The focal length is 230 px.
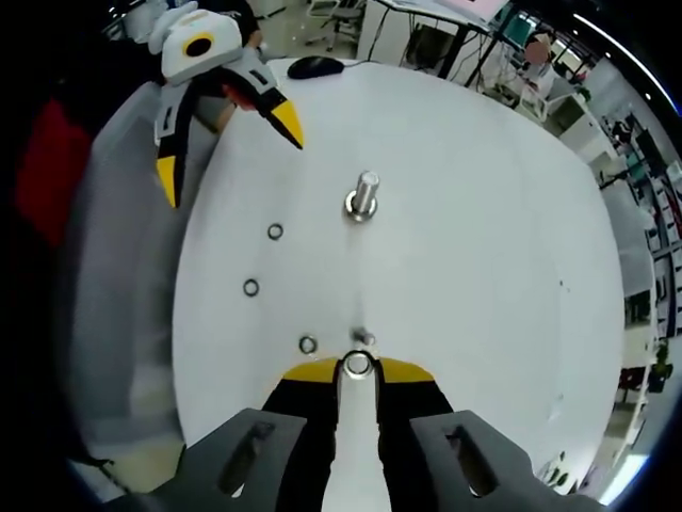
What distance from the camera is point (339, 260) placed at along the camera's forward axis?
0.24m

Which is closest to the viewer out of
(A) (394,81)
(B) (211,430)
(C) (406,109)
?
(B) (211,430)

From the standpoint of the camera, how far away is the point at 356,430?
7.55 inches

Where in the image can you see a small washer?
(357, 366)

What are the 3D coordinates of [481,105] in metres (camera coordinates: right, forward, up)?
(0.303, 0.358, 0.357)

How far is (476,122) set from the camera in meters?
0.33

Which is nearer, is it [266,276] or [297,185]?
[266,276]

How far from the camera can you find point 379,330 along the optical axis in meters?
0.22

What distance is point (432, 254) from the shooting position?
9.79 inches

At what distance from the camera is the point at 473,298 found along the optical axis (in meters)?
0.24

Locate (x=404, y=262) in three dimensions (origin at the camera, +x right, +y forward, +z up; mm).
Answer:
(61, 243, -2)

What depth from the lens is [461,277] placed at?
9.67 inches

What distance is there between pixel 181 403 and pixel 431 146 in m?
0.48

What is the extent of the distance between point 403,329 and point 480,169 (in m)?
0.28

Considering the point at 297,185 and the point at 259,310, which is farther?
the point at 297,185

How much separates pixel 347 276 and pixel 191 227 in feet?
0.66

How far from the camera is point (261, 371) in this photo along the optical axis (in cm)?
19.9

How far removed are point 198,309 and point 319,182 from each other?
0.20 meters
